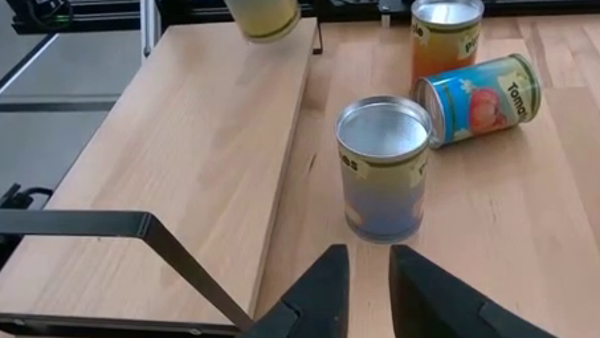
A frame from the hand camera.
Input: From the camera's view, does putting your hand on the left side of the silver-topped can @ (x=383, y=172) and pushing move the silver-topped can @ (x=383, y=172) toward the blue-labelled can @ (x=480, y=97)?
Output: yes
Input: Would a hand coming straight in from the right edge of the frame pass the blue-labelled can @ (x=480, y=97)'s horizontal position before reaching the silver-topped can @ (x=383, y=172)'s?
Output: yes
